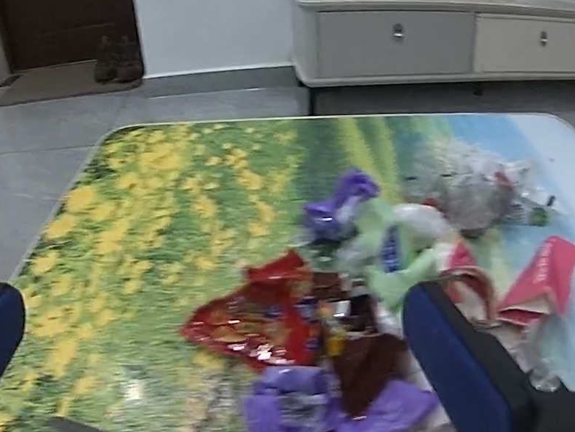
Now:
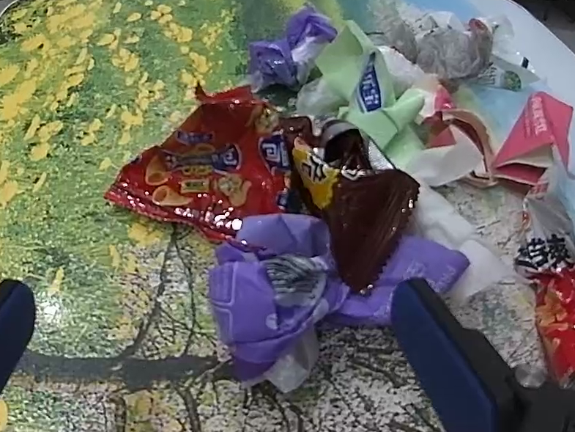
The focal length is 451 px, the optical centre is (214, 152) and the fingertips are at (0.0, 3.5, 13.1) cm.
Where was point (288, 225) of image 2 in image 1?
[299, 373]
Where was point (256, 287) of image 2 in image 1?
[270, 413]
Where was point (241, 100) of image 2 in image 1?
[279, 275]
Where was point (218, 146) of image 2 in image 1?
[264, 303]
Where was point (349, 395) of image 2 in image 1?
out of view
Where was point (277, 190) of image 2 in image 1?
[306, 338]
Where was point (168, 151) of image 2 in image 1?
[228, 302]
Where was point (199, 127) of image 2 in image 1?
[250, 291]
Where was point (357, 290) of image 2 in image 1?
[351, 416]
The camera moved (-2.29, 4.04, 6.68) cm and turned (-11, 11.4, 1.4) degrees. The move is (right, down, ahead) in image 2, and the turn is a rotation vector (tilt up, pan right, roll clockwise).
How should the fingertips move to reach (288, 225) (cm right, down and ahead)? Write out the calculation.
In image 1: (299, 373)
Lens distortion: too large to triangulate
Depth by eye ≈ 14.0 cm
Right of the camera = (x − centre x) × depth / focal length = (288 − 214) × 14.0 / 451 = 2.3 cm
Down from the camera = (y − centre y) × depth / focal length = (225 − 152) × 14.0 / 451 = 2.3 cm
From the fingertips = (right, down, depth) − fingertips = (2.3, 2.3, 14.0) − (0.0, 3.5, 13.1) = (2.3, -1.2, 0.9) cm
Between the fingers? maybe
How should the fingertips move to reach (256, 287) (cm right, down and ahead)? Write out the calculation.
In image 1: (270, 413)
Lens distortion: too large to triangulate
Depth by eye ≈ 13.3 cm
Right of the camera = (x − centre x) × depth / focal length = (256 − 214) × 13.3 / 451 = 1.2 cm
Down from the camera = (y − centre y) × depth / focal length = (287 − 152) × 13.3 / 451 = 4.0 cm
From the fingertips = (right, down, depth) − fingertips = (1.2, 4.0, 13.3) − (0.0, 3.5, 13.1) = (1.2, 0.5, 0.2) cm
Between the fingers? yes
